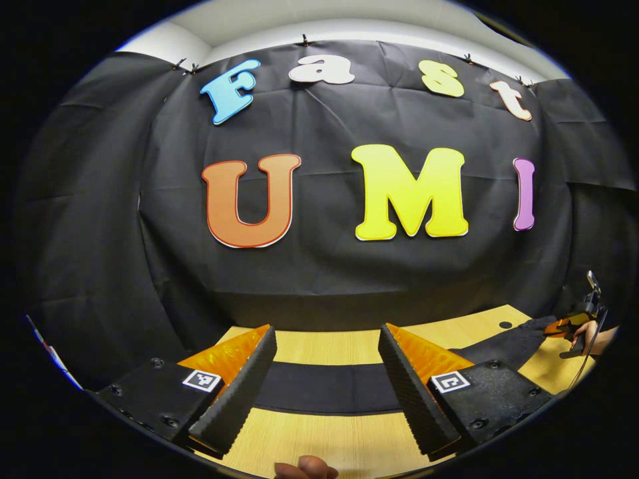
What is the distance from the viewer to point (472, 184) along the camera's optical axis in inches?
20.68

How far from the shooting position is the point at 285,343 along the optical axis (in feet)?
2.058

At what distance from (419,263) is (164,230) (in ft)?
2.766

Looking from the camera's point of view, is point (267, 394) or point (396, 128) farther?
point (396, 128)

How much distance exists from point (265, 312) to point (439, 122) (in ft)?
2.966

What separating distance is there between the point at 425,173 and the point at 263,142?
48.7 cm

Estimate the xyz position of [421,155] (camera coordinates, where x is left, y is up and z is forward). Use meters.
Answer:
(-0.290, 0.282, 0.526)

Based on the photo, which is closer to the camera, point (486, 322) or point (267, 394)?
point (267, 394)

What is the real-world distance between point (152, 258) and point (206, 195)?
353 millimetres

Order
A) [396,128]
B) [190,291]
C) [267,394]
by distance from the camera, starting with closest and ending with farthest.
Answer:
[267,394] < [396,128] < [190,291]

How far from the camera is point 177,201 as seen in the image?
597 mm

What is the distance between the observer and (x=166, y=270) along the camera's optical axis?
642mm

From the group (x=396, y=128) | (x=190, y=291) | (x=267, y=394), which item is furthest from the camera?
(x=190, y=291)

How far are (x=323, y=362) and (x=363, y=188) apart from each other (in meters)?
0.581

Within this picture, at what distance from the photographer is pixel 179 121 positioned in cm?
56.2

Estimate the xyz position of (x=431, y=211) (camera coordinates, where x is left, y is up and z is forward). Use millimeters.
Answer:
(-326, 94, 557)

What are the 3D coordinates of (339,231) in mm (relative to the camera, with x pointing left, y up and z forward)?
(-54, 26, 588)

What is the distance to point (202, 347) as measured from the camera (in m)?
0.722

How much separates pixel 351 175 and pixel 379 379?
2.052 ft

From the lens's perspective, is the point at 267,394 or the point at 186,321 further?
the point at 186,321

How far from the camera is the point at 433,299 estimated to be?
614mm

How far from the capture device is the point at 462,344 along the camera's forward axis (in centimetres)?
48.8

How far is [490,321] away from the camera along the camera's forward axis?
562 mm
